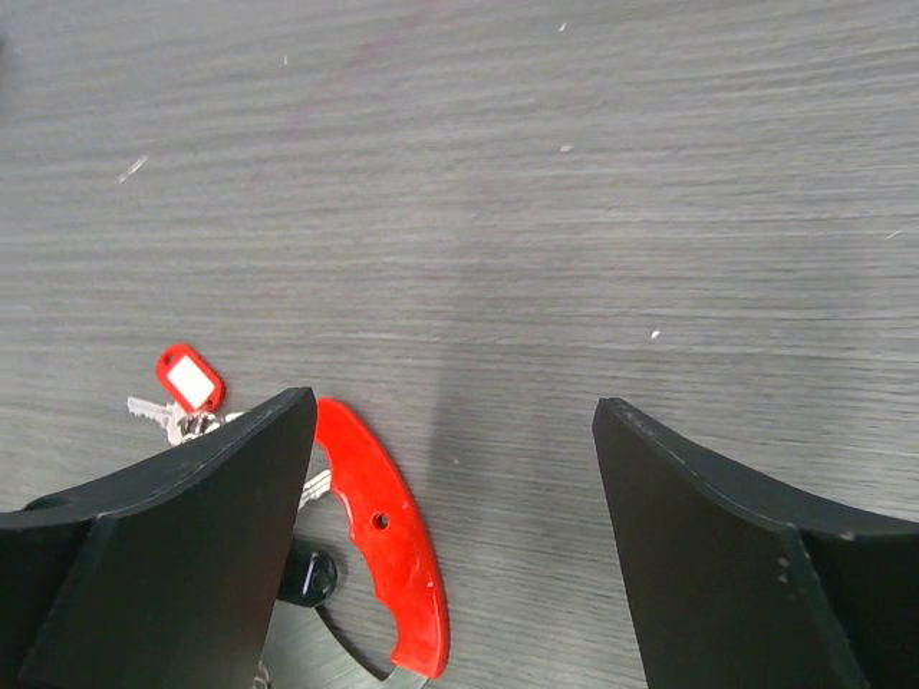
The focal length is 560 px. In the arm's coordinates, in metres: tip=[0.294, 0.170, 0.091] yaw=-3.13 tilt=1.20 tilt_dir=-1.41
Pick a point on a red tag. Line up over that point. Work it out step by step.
Red tag: at (198, 391)
Where the gripper would land: (520, 445)
Error right in the image ~ -0.154 m
Error up in the image ~ 0.029 m
Image right, in the arm's axes = (cos(yaw), sin(yaw)) = (cos(-3.13), sin(-3.13)) = (-1.000, -0.012)
Image up, in the arm's axes = (-sin(yaw), cos(yaw)) = (0.012, -1.000)
Move = error right * image right + error up * image up = -0.154 * (-1.000, -0.012) + 0.029 * (0.012, -1.000) = (0.154, -0.027) m
Target = tip + move = (0.294, 0.170) + (0.154, -0.027) = (0.448, 0.143) m
Length of the move = sqrt(0.154**2 + (-0.027)**2) = 0.156 m
Lined up already (within 0.02 m)? 0.156 >= 0.02, so no
